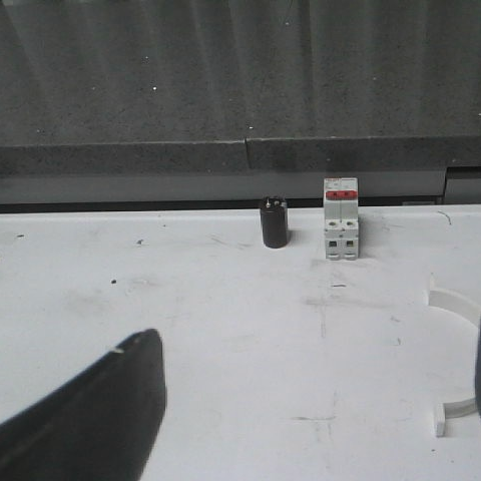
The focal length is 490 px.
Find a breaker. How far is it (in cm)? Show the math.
Position in the image: (341, 190)
Edge pixels: (340, 179), (342, 258)
Size in the image = sqrt((342 - 340)**2 + (258 - 179)**2) = 79 px
Physical size ~ 8.3 cm
Depth = focal length * physical size / size in the image = 490 * 8.3 / 79 = 51.5 cm
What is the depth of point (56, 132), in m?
0.575
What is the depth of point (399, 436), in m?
0.369
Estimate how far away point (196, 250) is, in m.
0.546
